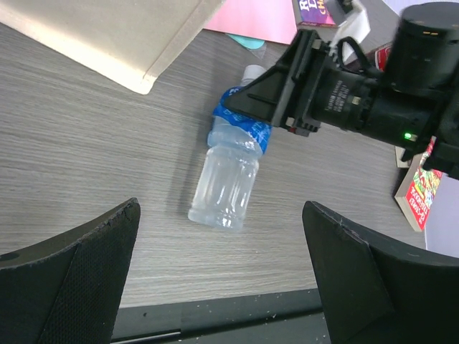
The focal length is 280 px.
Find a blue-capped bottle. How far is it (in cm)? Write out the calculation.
Location: (238, 137)
Edges: (208, 139), (263, 153)
Size in the image = sqrt((263 - 208)^2 + (153 - 139)^2) = 57 px
Actual size: about 6.9 cm
Distance from the camera = focal length * actual size / size in the image = 280 * 6.9 / 57 = 33.9 cm
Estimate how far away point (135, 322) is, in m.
0.308
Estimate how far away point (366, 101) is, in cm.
26.2
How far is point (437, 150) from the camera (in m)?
0.231
